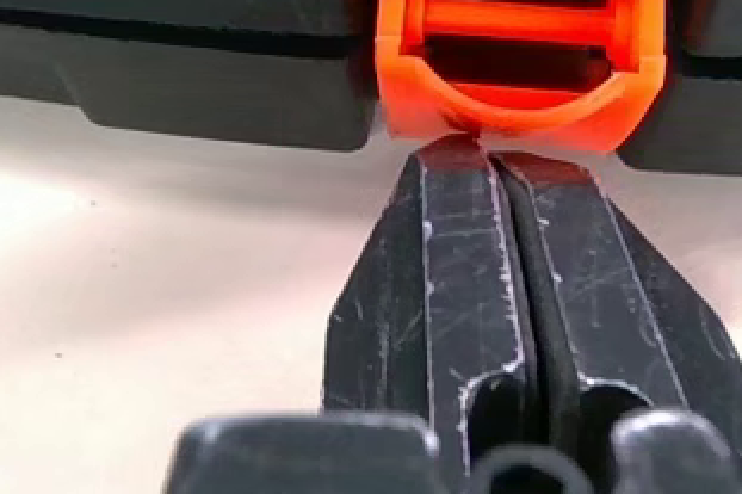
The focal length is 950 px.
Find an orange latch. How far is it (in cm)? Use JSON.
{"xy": [468, 17], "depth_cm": 8.9}
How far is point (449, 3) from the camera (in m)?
0.09
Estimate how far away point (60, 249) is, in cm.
12.6
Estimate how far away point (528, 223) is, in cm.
7.7
